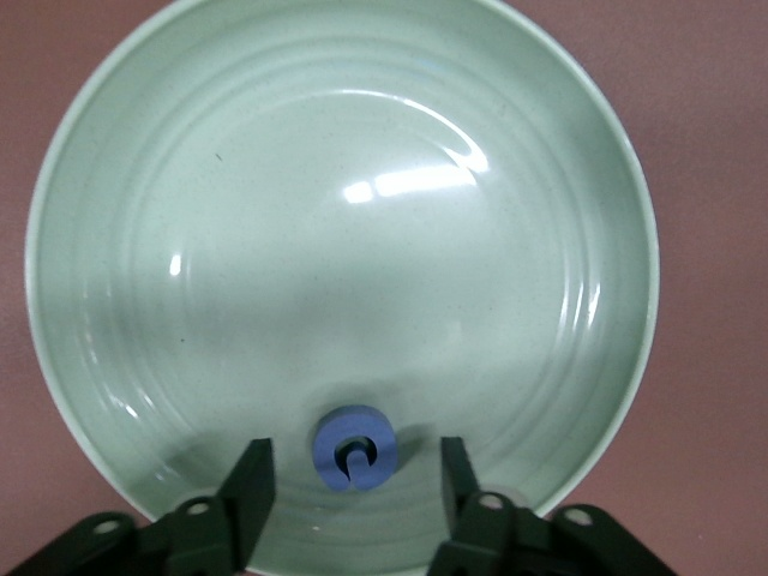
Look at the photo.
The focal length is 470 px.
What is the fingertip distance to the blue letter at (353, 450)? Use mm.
4 millimeters.
